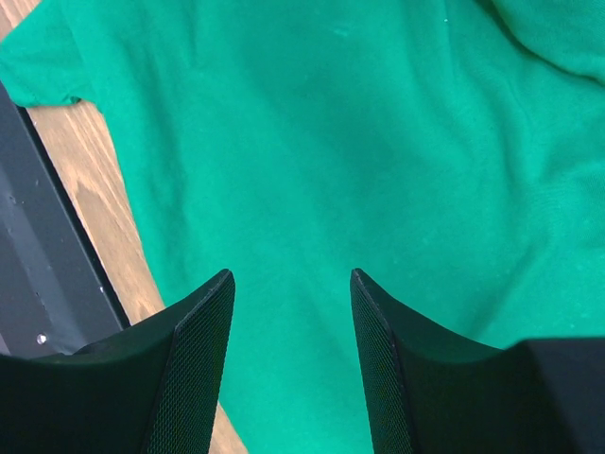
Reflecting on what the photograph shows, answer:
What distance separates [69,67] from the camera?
0.884ft

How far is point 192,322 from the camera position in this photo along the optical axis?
97mm

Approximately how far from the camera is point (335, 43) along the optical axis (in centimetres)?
21.9

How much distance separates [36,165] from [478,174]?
0.328 meters

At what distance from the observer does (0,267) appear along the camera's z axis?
318 mm

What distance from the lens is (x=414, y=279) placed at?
0.728 ft

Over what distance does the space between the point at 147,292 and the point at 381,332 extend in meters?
0.235

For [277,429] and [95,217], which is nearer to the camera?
[277,429]

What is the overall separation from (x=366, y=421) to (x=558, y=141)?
20.1 centimetres

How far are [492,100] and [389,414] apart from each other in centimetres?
18.0

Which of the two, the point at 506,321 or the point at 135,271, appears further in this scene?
the point at 135,271

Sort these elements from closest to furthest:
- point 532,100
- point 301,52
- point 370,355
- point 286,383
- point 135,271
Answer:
point 370,355 < point 532,100 < point 301,52 < point 286,383 < point 135,271

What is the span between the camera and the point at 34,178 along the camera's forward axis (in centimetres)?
29.9

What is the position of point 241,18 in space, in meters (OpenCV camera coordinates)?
(-0.040, -0.133, 0.233)

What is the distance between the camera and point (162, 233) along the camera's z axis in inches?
10.40

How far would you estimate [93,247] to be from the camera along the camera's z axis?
0.956ft

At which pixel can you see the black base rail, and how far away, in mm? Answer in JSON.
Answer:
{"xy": [38, 284], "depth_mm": 310}

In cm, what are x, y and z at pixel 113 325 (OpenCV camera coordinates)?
(-15.3, 7.7, 29.4)
